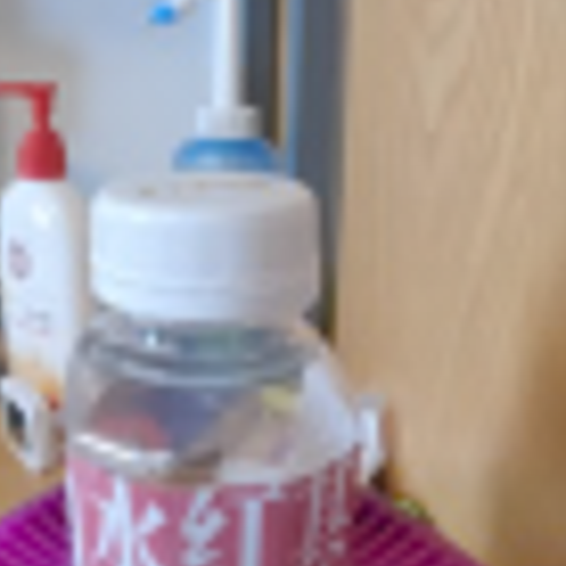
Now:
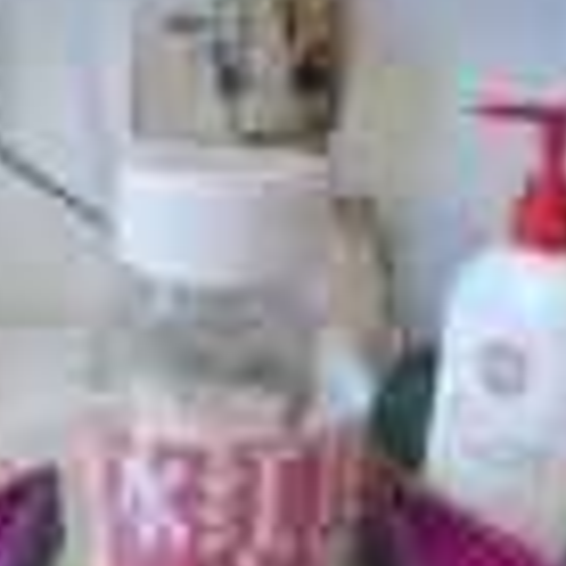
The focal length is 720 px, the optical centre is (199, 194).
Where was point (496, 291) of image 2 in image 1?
[15, 208]
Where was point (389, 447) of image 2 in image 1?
hidden
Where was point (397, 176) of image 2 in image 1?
hidden
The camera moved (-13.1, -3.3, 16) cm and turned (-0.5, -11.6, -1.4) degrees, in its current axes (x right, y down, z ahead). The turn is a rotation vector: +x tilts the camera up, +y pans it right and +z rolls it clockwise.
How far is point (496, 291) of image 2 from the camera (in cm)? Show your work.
In image 1: (15, 208)
Lens distortion: too large to triangulate
Estimated depth ≈ 24.2 cm
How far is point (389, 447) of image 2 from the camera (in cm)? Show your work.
In image 1: hidden, so can't triangulate
Estimated depth ≈ 35.7 cm
